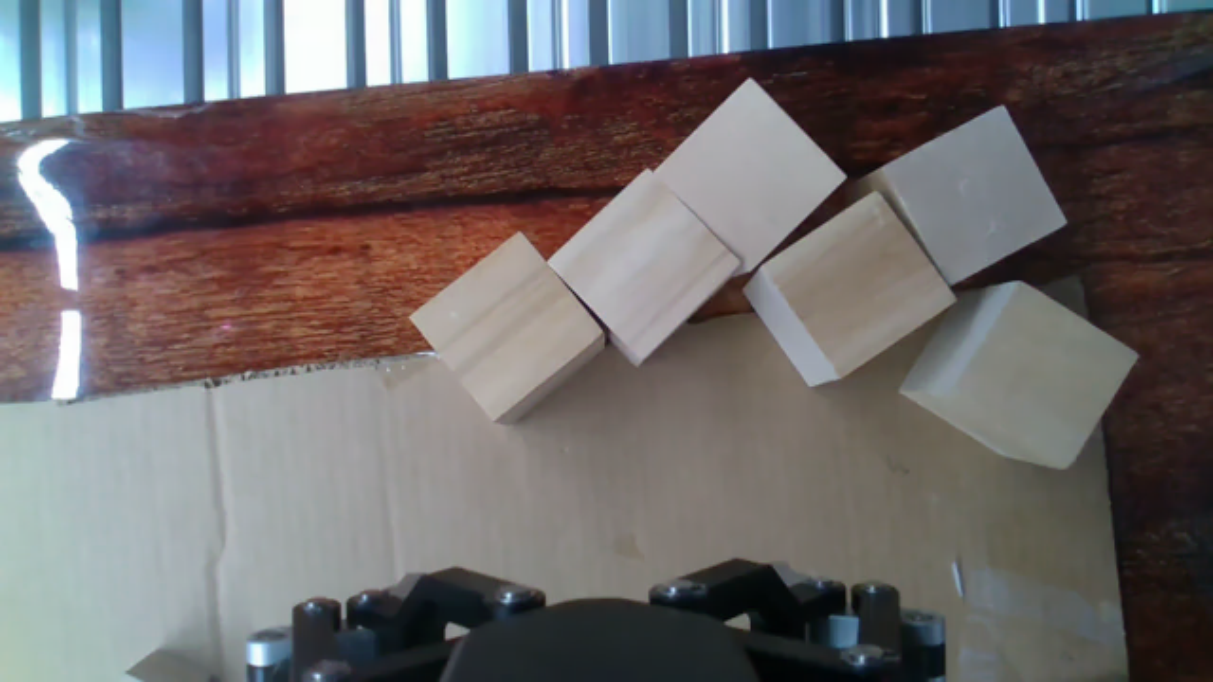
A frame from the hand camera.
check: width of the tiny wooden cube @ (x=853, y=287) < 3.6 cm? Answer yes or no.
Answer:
no
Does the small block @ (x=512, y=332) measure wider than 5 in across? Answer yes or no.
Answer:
no
